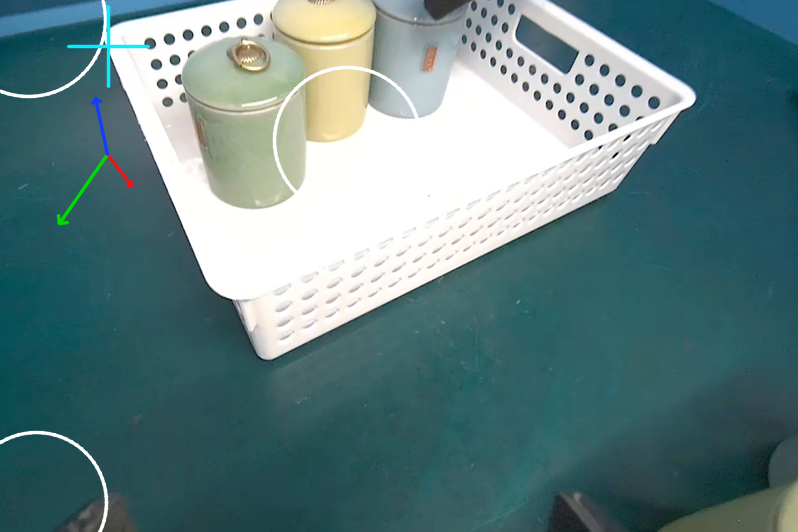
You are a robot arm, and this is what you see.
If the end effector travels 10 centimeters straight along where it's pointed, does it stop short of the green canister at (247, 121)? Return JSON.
{"estimate": true}
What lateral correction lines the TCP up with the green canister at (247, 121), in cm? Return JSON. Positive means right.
{"right_cm": -5.8}
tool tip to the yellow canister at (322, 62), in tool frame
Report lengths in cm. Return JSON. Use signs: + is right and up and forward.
{"right_cm": -1.5, "up_cm": 5.9, "forward_cm": 27.5}
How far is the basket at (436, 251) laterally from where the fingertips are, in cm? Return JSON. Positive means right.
{"right_cm": 5.4}
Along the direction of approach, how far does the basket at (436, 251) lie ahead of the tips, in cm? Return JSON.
{"estimate_cm": 16.7}
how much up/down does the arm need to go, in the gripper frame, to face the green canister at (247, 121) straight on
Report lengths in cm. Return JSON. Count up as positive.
{"up_cm": 3.5}
